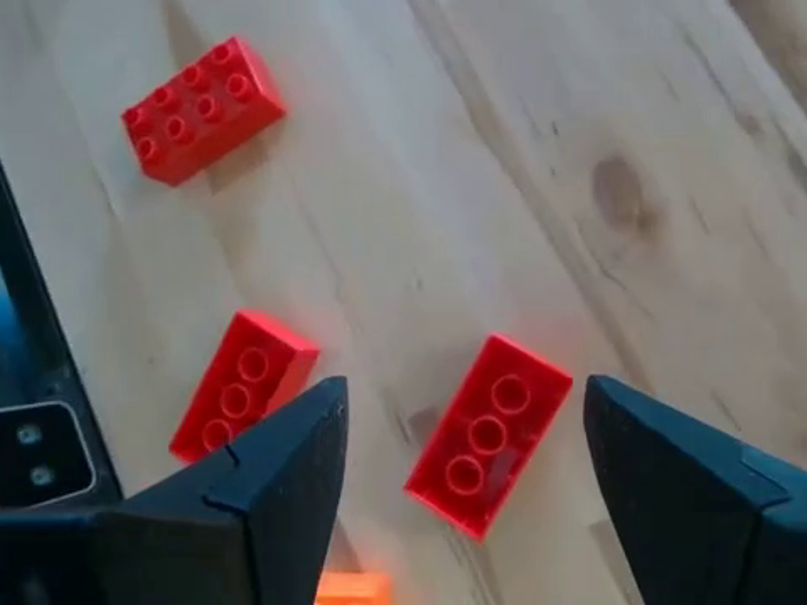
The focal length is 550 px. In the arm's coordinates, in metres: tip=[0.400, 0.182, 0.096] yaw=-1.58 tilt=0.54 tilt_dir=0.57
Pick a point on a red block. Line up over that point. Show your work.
Red block: at (514, 390)
Going straight down, the gripper lands at: (527, 377)
Offset right in the picture: about -0.005 m
Offset up in the picture: about -0.005 m
Picture right, in the arm's axes = (cos(yaw), sin(yaw)) = (cos(-1.58), sin(-1.58)) = (-0.009, -1.000)
Picture up, in the arm's axes = (-sin(yaw), cos(yaw)) = (1.000, -0.009)
Move = offset right * picture right + offset up * picture up = -0.005 * (-0.009, -1.000) + (-0.005) * (1.000, -0.009) = (-0.005, 0.005) m
Goal = tip + move = (0.400, 0.182) + (-0.005, 0.005) = (0.395, 0.187) m
Length of the move = sqrt((-0.005)^2 + 0.005^2) = 0.007 m
Already lined up (within 0.02 m)? 0.007 < 0.02, so yes
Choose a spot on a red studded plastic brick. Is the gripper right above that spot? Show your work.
Red studded plastic brick: at (255, 376)
Going straight down, the gripper lands at: (527, 377)
Offset right in the picture: about -0.104 m
Offset up in the picture: about -0.002 m
Picture right, in the arm's axes = (cos(yaw), sin(yaw)) = (cos(-1.58), sin(-1.58)) = (-0.009, -1.000)
Picture up, in the arm's axes = (-sin(yaw), cos(yaw)) = (1.000, -0.009)
Move = offset right * picture right + offset up * picture up = -0.104 * (-0.009, -1.000) + (-0.002) * (1.000, -0.009) = (-0.001, 0.104) m
Goal = tip + move = (0.400, 0.182) + (-0.001, 0.104) = (0.399, 0.286) m
Length of the move = sqrt((-0.001)^2 + 0.104^2) = 0.104 m
Lined up (within 0.02 m)? 0.104 >= 0.02, so no
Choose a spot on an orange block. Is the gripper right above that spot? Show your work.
Orange block: at (356, 583)
Going straight down, the gripper lands at: (527, 377)
Offset right in the picture: about -0.066 m
Offset up in the picture: about -0.081 m
Picture right, in the arm's axes = (cos(yaw), sin(yaw)) = (cos(-1.58), sin(-1.58)) = (-0.009, -1.000)
Picture up, in the arm's axes = (-sin(yaw), cos(yaw)) = (1.000, -0.009)
Move = offset right * picture right + offset up * picture up = -0.066 * (-0.009, -1.000) + (-0.081) * (1.000, -0.009) = (-0.080, 0.067) m
Goal = tip + move = (0.400, 0.182) + (-0.080, 0.067) = (0.320, 0.249) m
Length of the move = sqrt((-0.080)^2 + 0.067^2) = 0.104 m
Lined up (within 0.02 m)? 0.104 >= 0.02, so no
